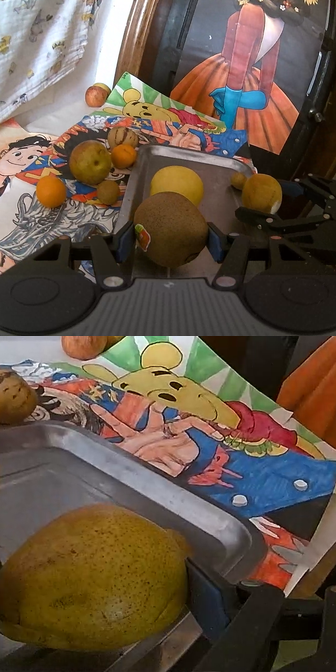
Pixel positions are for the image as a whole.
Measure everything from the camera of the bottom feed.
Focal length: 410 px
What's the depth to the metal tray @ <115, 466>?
0.299 meters
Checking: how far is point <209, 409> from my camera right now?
0.512 meters
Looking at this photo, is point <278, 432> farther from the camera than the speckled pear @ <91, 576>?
yes
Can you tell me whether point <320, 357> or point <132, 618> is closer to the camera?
point <132, 618>
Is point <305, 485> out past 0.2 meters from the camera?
yes
